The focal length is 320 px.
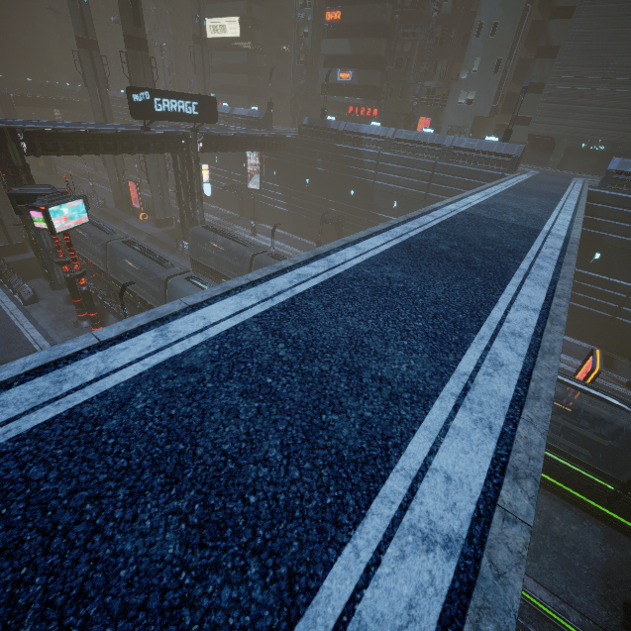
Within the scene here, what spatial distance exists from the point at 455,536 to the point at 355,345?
7.93ft

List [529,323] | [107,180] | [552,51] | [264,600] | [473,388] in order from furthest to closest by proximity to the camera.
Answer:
[107,180]
[552,51]
[529,323]
[473,388]
[264,600]

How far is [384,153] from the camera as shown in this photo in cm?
3243

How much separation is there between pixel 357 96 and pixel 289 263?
45115 millimetres

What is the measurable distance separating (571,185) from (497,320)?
2501cm

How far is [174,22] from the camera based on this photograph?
6487 cm

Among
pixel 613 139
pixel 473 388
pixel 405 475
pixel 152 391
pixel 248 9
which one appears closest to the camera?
pixel 405 475

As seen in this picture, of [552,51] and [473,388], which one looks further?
[552,51]

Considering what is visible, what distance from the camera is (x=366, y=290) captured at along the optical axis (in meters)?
5.89

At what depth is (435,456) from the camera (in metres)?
3.09

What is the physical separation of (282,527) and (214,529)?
511 mm

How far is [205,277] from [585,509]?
1218 inches

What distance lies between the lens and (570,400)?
16.6m

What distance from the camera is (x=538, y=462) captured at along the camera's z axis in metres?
3.12

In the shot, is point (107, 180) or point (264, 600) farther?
point (107, 180)

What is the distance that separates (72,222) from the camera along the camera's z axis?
18.0 meters

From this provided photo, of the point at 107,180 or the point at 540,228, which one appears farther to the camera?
the point at 107,180

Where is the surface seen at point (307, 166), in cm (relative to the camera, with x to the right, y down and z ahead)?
(-95, -1808, 3866)

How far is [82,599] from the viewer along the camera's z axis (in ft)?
6.50

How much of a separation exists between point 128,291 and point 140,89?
1487 centimetres

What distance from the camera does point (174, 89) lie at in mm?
69974

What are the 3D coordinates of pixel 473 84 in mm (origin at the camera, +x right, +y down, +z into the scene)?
(17932, -26080, 35865)

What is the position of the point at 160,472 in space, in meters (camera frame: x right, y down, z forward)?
(-1.32, 1.33, 2.70)
